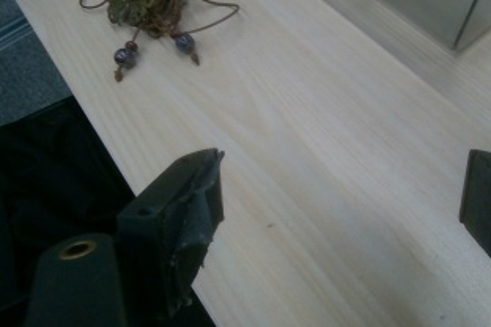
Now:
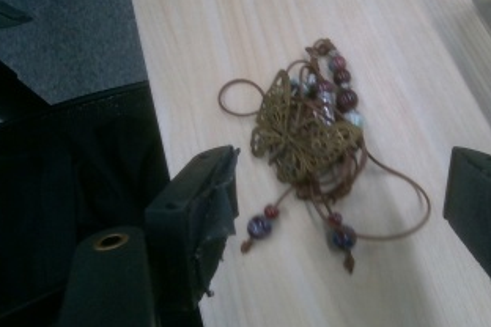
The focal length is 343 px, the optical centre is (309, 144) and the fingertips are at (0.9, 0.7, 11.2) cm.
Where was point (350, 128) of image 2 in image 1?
out of view
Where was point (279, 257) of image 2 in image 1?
[147, 76]
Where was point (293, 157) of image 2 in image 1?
[136, 6]
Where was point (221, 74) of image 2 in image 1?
out of view
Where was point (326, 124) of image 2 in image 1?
out of view
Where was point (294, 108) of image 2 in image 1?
out of view
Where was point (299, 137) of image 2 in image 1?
out of view
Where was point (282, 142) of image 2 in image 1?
[126, 2]
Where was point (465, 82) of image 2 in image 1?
out of view
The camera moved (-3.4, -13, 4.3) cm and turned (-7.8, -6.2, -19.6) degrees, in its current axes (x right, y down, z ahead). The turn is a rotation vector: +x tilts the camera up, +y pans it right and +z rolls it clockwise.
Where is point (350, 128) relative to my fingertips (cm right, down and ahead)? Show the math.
In image 1: out of view, so can't triangulate
Depth by eye ≈ 12.9 cm
Right of the camera = (x − centre x) × depth / focal length = (350 − 309) × 12.9 / 343 = 1.5 cm
Down from the camera = (y − centre y) × depth / focal length = (128 − 144) × 12.9 / 343 = -0.6 cm
From the fingertips = (right, down, depth) − fingertips = (1.5, -0.6, 12.9) − (0.9, 0.7, 11.2) = (0.6, -1.3, 1.7) cm
Would closing now pinch that exact spot? no
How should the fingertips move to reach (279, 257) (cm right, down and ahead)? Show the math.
In image 1: (147, 76)
Lens distortion: small
Corrected for the turn = (147, 76) rotated by (7.8, 6.2, 19.6) degrees = (223, -15)
Parallax in y = -15 − 257 = -272 px
Pixels from centre = -15 − 144 = -159 px
Depth = (focal length × move down − pixels from centre × move ahead) / parallax = (343 × (-13) − (-159) × 4.3) / (-272) = (-4459 − (-683.7)) / (-272) = -3775.3 / (-272) = 13.9 cm
Right of the camera = (x − centre x) × depth / focal length = (279 − 309) × 13.9 / 343 = -1.2 cm
Down from the camera = (y − centre y) × depth / focal length = (257 − 144) × 13.9 / 343 = 4.6 cm
From the fingertips = (right, down, depth) − fingertips = (-1.2, 4.6, 13.9) − (0.9, 0.7, 11.2) = (-2.1, 3.9, 2.7) cm
Would closing now pinch that exact spot? no
